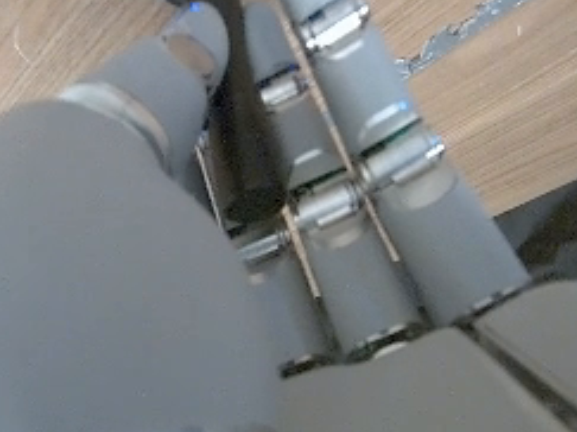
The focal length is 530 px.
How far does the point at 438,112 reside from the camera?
1.149ft

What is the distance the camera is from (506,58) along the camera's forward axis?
1.047 feet

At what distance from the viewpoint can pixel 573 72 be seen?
1.145 ft

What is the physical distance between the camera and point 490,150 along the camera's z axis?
409 mm

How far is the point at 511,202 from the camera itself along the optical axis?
0.508 meters

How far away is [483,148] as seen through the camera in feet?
1.322

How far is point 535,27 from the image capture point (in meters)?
0.304
